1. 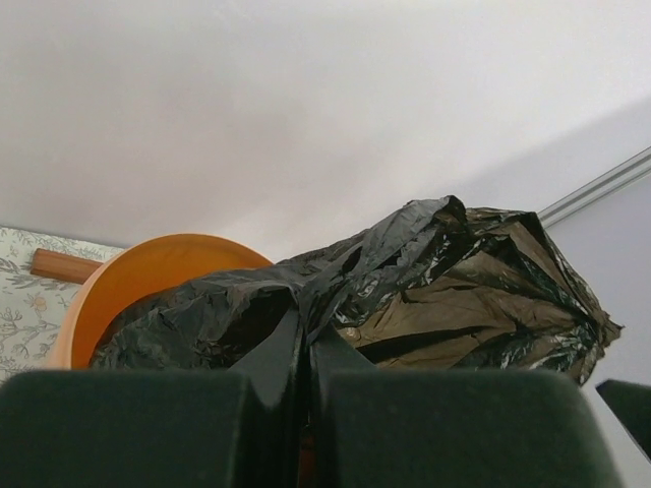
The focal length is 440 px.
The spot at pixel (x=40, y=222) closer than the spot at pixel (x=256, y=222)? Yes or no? Yes.
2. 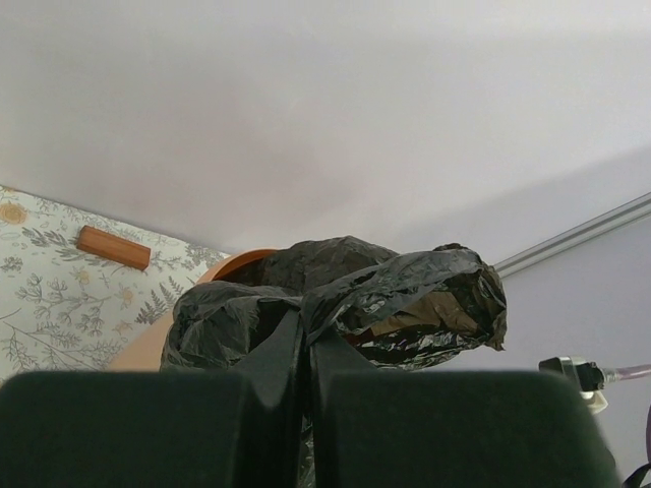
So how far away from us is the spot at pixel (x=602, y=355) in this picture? 82.6 centimetres.
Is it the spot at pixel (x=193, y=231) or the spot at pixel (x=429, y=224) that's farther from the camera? The spot at pixel (x=429, y=224).
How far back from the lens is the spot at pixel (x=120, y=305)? 54.0 centimetres.
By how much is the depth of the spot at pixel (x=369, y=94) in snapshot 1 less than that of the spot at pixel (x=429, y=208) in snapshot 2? 24.3 centimetres.
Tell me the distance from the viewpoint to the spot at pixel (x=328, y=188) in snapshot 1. 61.5 centimetres.
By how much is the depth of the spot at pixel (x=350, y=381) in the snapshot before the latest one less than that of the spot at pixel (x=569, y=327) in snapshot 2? 83.7 centimetres.
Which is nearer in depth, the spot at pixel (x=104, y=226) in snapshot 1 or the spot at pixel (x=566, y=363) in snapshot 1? The spot at pixel (x=566, y=363) in snapshot 1.
